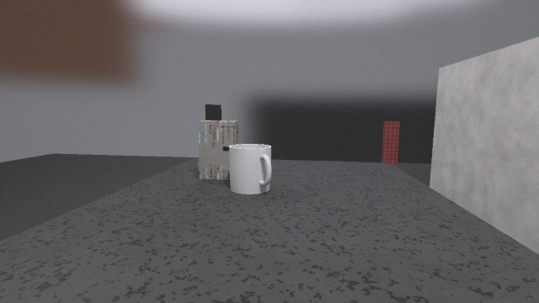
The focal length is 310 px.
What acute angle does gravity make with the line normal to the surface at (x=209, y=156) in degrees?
about 90 deg
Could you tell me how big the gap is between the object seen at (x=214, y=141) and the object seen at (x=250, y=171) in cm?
about 4.4 centimeters
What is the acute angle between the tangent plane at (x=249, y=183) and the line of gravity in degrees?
about 3 deg
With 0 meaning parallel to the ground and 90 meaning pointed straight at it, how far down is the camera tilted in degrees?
about 8 deg
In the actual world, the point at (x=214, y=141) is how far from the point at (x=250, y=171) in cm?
about 16.4 centimeters
